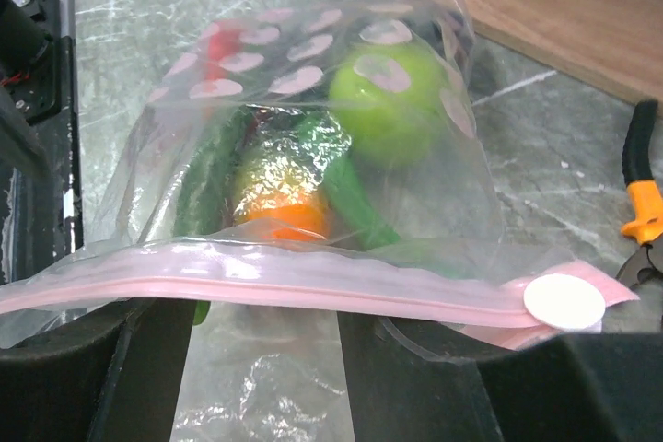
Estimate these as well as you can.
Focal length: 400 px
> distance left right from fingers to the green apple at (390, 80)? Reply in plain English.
The off-center distance of the green apple at (390, 80) from the gripper centerline is 67 mm to the right.
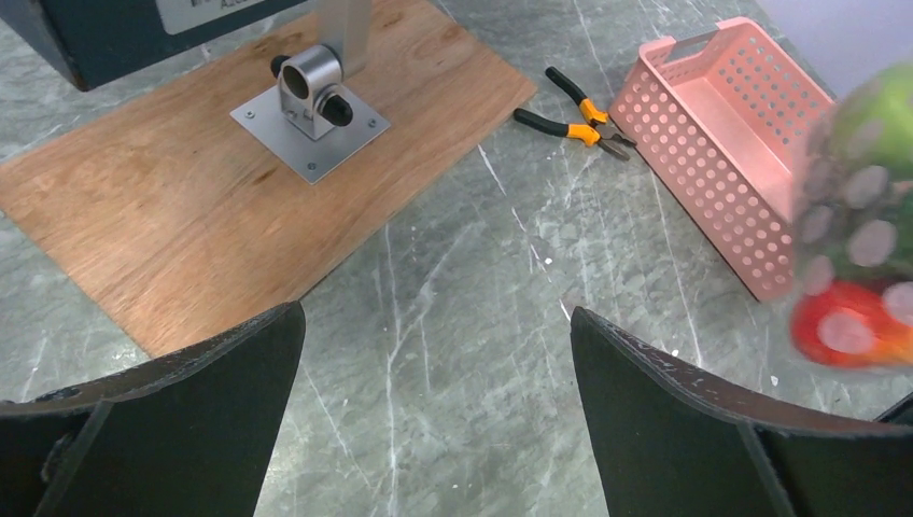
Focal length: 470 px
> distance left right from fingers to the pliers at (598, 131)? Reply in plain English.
The off-center distance of the pliers at (598, 131) from the gripper centerline is 159 mm to the right.
